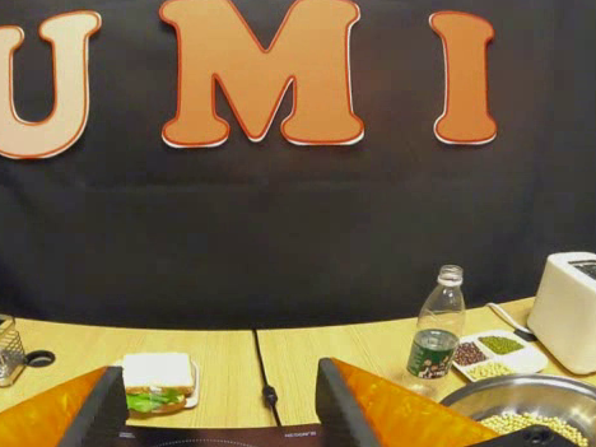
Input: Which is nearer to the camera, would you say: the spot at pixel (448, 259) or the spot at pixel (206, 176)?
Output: the spot at pixel (206, 176)
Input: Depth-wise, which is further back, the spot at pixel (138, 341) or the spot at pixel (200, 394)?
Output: the spot at pixel (138, 341)
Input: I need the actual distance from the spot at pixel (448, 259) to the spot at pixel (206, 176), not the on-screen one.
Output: roughly 47.0 centimeters
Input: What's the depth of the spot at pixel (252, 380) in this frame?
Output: roughly 54.5 centimeters
